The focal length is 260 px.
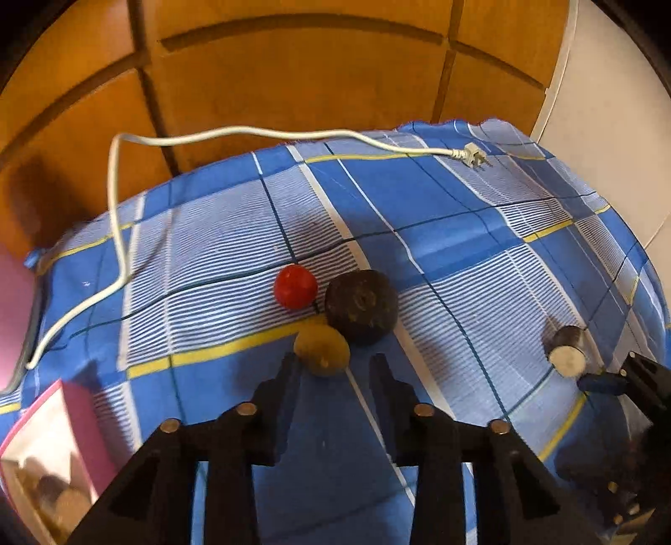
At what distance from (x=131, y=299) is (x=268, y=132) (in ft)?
0.64

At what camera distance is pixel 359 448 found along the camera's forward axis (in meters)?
0.11

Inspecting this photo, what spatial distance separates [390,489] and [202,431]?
3.82 inches

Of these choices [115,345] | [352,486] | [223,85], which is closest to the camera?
[352,486]

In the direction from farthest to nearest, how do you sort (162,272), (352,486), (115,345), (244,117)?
1. (244,117)
2. (162,272)
3. (115,345)
4. (352,486)

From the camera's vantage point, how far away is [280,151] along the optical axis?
24.0 centimetres

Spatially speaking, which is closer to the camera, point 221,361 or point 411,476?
point 411,476

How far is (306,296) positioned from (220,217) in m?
0.11

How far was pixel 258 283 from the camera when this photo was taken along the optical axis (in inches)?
6.35

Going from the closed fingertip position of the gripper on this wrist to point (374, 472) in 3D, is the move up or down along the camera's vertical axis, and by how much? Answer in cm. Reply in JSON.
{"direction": "down", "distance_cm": 5.7}

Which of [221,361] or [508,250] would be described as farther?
[508,250]

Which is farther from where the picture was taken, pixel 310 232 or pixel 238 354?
pixel 310 232

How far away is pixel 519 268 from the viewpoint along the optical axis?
0.18 metres

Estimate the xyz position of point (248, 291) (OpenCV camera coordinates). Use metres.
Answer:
(-0.053, -0.001, 0.158)

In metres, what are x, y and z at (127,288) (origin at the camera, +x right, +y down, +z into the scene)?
(-0.157, -0.003, 0.151)

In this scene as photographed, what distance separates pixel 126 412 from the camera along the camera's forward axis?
0.338ft

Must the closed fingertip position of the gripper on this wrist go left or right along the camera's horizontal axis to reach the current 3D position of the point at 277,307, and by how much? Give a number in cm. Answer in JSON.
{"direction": "left", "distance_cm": 3.4}

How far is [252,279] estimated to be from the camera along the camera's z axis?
0.16 meters

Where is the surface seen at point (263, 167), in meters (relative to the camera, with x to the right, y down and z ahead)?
(-0.069, -0.123, 0.227)

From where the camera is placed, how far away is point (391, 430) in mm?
73

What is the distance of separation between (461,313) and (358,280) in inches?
3.04

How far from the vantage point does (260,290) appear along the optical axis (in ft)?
0.52

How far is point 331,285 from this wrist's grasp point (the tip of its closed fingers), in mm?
41

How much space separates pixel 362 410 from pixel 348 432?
0.01 metres

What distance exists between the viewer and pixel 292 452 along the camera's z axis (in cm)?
11.0

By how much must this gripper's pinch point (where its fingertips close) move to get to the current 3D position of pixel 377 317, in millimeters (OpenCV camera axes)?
(23, -21, 5)

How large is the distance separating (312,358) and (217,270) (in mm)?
93
